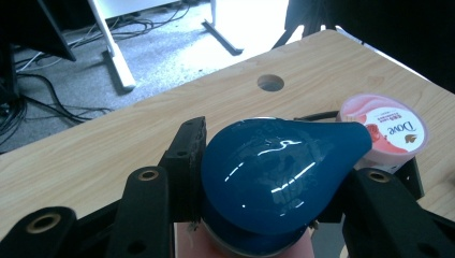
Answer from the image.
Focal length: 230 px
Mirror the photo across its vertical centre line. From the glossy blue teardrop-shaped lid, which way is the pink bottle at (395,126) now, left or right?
left
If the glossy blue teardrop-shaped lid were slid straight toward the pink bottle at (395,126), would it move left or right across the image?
right
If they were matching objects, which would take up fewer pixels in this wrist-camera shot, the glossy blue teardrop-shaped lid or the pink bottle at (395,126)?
the pink bottle
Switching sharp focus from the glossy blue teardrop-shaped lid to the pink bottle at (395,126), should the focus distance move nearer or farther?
farther
